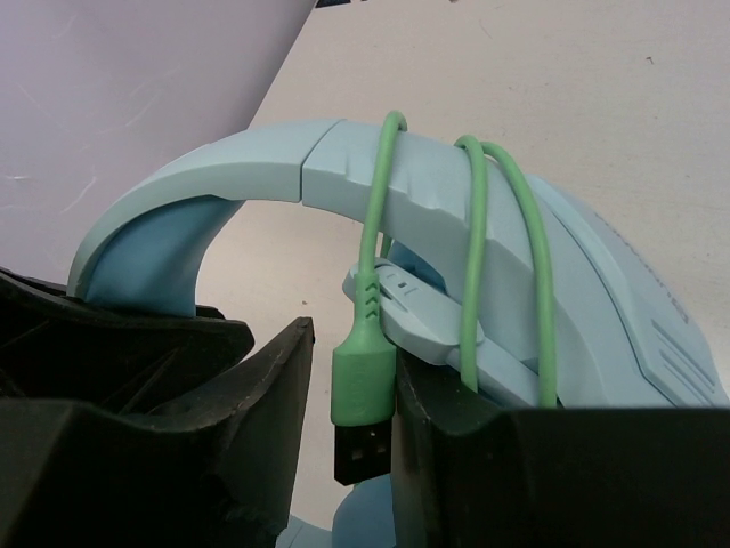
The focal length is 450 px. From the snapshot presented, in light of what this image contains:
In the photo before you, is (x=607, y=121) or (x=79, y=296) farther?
(x=607, y=121)

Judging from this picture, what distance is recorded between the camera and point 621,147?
38.8 centimetres

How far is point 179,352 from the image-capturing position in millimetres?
165

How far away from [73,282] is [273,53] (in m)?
0.68

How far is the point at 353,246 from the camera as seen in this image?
0.49 metres

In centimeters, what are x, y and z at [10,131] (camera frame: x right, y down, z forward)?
(-38.0, -16.0, 47.4)

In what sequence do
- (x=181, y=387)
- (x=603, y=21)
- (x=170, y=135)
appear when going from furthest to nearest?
1. (x=170, y=135)
2. (x=603, y=21)
3. (x=181, y=387)

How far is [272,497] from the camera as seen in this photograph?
0.09 metres

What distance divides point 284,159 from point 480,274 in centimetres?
5.0

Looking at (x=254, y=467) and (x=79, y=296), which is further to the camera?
(x=79, y=296)

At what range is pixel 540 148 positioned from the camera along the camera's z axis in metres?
0.42

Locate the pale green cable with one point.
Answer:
(475,251)

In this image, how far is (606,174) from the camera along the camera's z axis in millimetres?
386

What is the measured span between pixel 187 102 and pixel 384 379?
0.63m

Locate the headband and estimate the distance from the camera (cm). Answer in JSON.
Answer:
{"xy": [240, 171], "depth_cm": 10.3}

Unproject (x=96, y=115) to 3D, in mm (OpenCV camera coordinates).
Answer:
(-325, -199, 533)

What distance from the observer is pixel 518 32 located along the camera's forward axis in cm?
49.1

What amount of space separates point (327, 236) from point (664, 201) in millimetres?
323

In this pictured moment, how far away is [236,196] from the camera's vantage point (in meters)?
0.11
